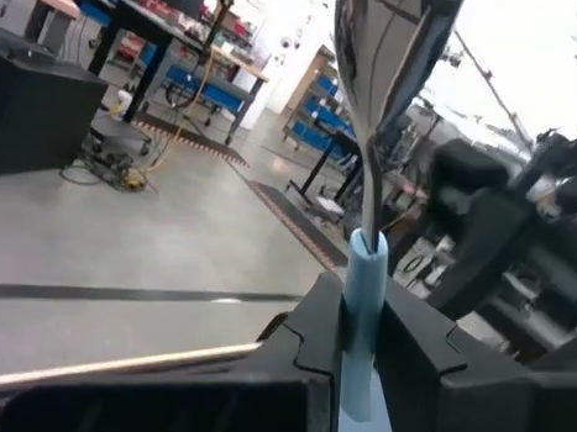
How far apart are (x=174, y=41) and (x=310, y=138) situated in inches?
126.26

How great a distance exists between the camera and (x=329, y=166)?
579.2cm

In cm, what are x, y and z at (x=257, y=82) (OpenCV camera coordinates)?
(-36.4, -162.7, 492.3)

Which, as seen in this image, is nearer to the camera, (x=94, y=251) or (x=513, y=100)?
(x=94, y=251)

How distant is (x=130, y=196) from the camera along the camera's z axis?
8.568 ft

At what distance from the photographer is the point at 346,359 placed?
0.299 ft

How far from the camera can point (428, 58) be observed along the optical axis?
0.071m

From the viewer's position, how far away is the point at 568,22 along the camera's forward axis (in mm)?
4085

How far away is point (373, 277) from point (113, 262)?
206.1cm

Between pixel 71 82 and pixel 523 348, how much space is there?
2235 mm

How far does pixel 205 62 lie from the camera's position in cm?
348.2

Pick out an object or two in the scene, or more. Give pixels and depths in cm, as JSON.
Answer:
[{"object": "pale blue-handled spoon", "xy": [363, 293], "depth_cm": 8.5}]

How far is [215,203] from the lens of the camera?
3.316m

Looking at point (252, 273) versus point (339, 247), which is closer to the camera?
point (252, 273)

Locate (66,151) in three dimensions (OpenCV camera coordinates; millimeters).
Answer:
(-1258, -368, 2374)

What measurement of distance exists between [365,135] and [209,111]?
17.237ft

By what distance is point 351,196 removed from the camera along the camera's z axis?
5.229 meters

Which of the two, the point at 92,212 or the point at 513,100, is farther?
the point at 513,100
